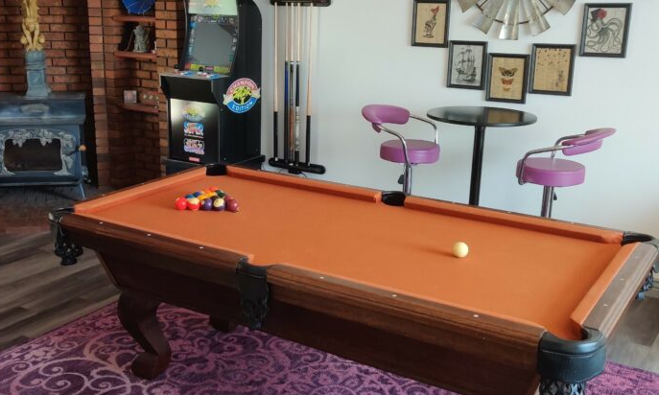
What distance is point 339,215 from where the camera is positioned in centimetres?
293

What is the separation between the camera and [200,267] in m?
2.38

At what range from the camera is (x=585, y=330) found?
1901mm

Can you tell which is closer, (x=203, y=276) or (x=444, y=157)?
(x=203, y=276)

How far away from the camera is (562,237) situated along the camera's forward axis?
2.74 metres

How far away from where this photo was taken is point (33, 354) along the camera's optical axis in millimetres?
3298

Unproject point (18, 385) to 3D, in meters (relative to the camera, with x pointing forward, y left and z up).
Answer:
(3.02, 1.33, -0.81)

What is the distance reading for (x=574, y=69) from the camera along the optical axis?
445 centimetres

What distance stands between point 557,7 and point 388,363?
9.75ft

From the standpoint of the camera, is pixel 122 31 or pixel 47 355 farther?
pixel 122 31

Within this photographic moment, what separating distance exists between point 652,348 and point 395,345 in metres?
2.03

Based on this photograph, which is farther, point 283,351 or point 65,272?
point 65,272

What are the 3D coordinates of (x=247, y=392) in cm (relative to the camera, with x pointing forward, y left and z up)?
(306, 35, -83)

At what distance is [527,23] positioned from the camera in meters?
4.54

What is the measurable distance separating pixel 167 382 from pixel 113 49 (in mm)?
3554

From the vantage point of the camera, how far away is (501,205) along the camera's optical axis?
4785mm

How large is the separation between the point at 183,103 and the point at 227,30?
0.62 meters

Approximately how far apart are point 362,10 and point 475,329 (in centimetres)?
359

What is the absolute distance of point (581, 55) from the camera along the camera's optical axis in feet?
14.5

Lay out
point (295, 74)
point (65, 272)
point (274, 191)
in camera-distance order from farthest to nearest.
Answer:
1. point (295, 74)
2. point (65, 272)
3. point (274, 191)

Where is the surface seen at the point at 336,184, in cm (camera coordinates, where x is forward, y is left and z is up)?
(327, -3, 6)

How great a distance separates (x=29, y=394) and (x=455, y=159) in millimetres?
3068

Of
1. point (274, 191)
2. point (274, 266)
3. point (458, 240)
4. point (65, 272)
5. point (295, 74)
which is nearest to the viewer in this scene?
point (274, 266)
